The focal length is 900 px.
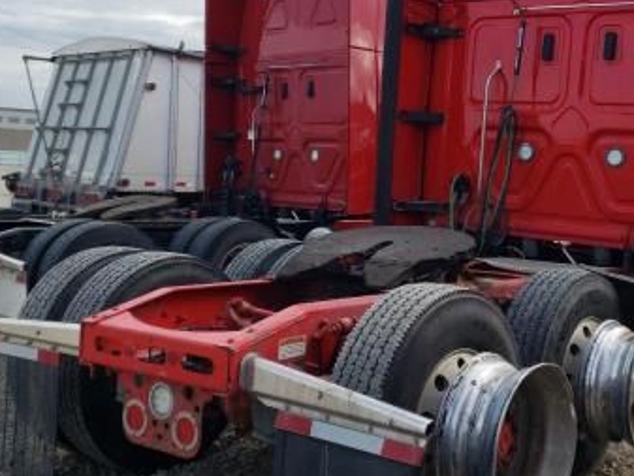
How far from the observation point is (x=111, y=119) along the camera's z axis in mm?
10161

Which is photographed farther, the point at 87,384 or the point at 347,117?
the point at 347,117

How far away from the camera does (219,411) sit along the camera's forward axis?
10.4ft

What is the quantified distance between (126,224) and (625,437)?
456 centimetres

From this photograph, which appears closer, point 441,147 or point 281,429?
point 281,429

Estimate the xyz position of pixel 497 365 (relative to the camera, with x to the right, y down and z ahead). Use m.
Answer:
(0.58, 0.41, 2.86)

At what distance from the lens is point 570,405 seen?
298cm

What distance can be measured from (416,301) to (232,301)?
1.17 metres

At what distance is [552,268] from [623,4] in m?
1.60

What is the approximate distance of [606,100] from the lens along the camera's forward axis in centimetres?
488

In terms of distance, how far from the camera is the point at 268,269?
501 cm

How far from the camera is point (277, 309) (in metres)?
4.25

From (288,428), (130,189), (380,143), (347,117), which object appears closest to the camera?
(288,428)

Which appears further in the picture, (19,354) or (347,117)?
(347,117)

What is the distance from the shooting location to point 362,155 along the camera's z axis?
7.72 m

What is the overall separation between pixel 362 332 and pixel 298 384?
0.34 meters

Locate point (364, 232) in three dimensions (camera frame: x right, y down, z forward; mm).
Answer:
(241, -29, 4562)

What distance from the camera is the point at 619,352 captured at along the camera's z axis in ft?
11.5

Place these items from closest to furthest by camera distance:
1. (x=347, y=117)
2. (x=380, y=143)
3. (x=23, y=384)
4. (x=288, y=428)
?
(x=288, y=428) < (x=23, y=384) < (x=380, y=143) < (x=347, y=117)

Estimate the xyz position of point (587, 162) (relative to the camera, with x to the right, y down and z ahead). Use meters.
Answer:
(1.54, -0.43, 4.97)

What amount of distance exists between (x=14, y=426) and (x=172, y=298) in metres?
0.73

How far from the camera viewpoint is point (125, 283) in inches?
150

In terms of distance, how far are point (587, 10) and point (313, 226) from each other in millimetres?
3782
